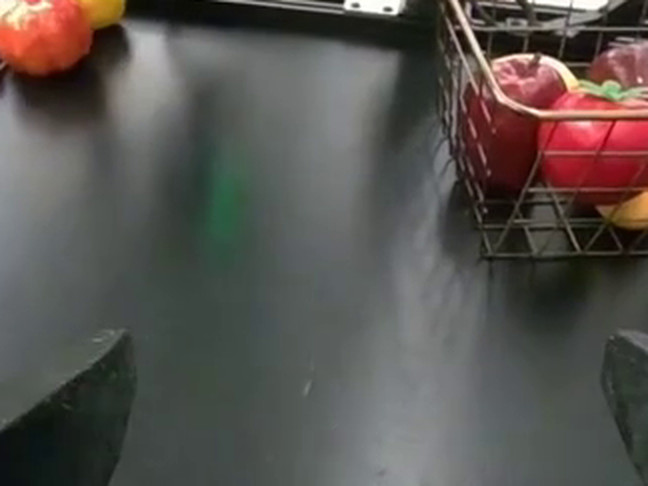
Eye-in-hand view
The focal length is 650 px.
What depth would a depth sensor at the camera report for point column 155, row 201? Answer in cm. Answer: 43.0
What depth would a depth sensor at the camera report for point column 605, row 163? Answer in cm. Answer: 34.4
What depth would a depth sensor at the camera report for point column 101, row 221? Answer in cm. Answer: 41.4
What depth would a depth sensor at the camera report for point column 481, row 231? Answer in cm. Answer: 41.6
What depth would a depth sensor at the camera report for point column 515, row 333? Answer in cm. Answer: 35.8
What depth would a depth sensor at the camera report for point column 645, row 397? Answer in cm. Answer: 9.5
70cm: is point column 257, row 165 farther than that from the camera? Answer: Nope.
